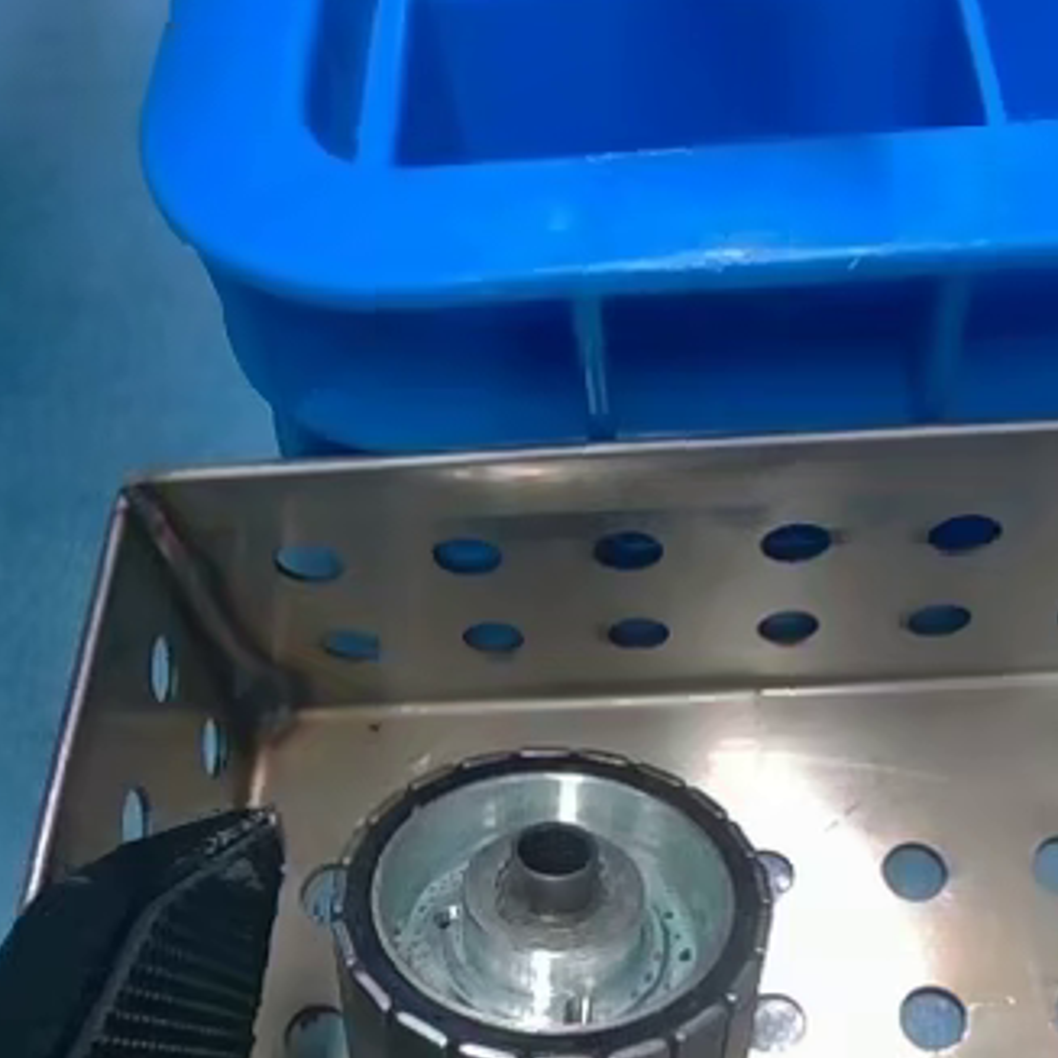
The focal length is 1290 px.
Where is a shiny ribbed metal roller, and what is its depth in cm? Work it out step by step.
Position in the image: (551, 933)
Edge pixels: (341, 985), (755, 985)
Span in pixels = 755 - 341 = 414 px
Actual span ≈ 3.2 cm
Depth = focal length × actual span / span in pixels = 1290 × 3.2 / 414 = 10.0 cm
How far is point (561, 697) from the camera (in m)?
0.139
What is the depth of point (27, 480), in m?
0.169
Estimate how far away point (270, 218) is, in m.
0.104
